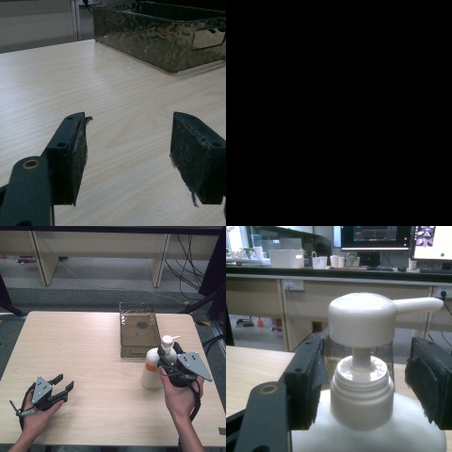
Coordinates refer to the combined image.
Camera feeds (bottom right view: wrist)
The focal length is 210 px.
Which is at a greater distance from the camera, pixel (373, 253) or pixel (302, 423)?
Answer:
Pixel (373, 253)
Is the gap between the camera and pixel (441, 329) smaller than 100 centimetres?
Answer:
No
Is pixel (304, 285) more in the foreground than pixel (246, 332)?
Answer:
Yes
